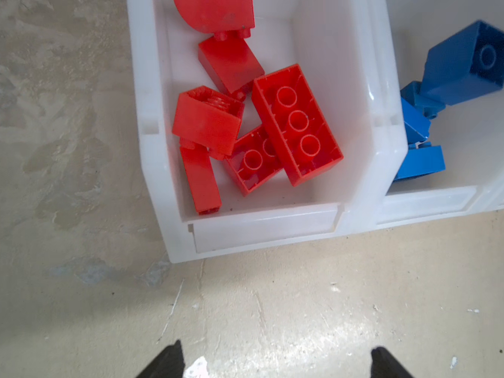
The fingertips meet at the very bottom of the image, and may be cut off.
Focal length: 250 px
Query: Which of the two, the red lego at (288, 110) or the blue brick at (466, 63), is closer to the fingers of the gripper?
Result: red lego
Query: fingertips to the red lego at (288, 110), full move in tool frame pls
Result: 0.8 cm to the right, 7.4 cm up, 10.7 cm forward
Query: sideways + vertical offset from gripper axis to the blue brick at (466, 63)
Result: 12.6 cm to the right, 9.9 cm up
